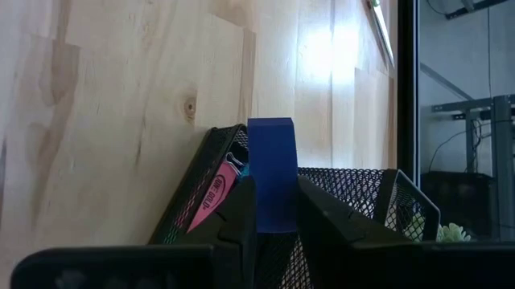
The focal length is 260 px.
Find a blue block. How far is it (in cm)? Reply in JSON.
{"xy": [272, 148], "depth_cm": 10.6}
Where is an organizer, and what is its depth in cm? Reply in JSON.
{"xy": [380, 192], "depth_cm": 11.9}
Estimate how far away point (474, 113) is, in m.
2.317
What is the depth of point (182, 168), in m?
0.160
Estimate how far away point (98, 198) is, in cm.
13.3
